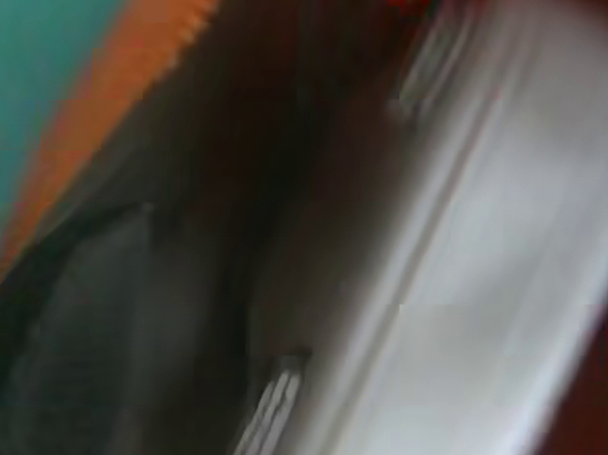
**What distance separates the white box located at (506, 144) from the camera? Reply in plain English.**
The camera is 0.064 m from the white box located at (506, 144).

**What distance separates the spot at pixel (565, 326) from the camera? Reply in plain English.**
The camera is 0.065 m from the spot at pixel (565, 326).

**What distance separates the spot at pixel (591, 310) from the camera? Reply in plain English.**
The camera is 0.070 m from the spot at pixel (591, 310).

